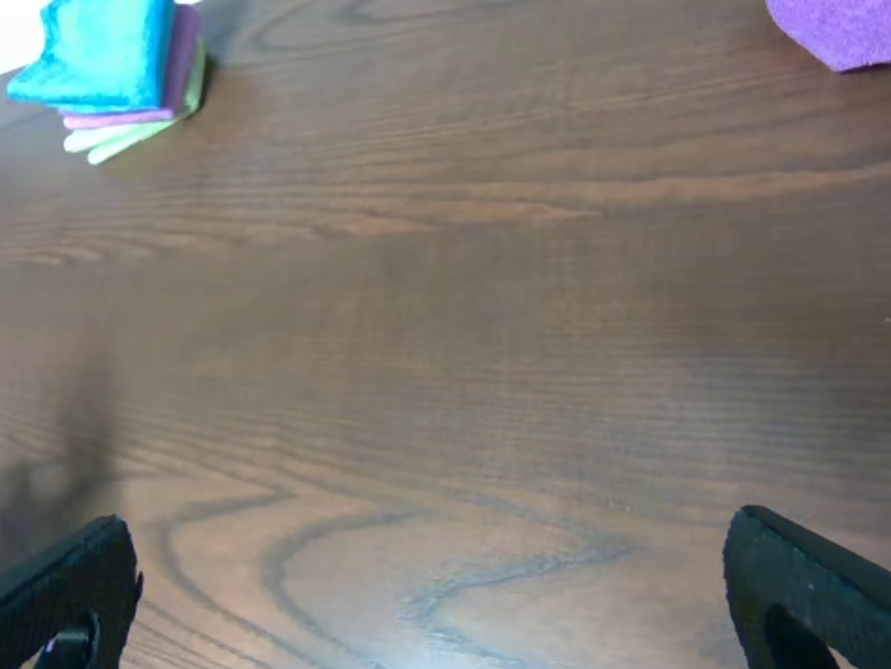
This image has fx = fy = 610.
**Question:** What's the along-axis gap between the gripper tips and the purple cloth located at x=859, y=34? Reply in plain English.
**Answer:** 26.3 centimeters in the pointing direction.

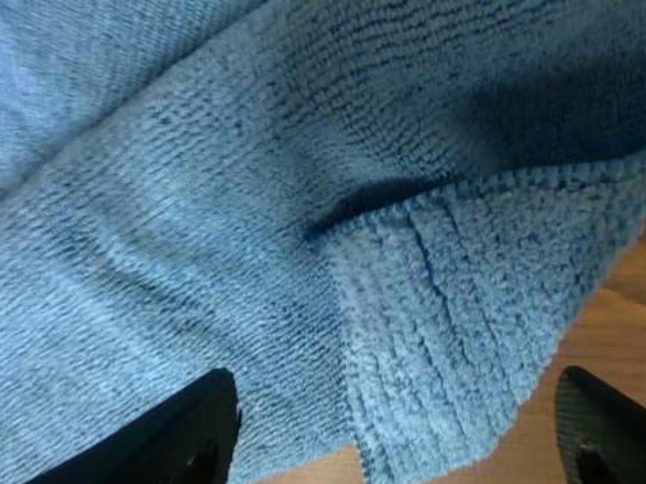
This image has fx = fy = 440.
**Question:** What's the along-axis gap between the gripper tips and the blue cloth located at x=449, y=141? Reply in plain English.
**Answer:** 2.4 centimeters in the pointing direction.

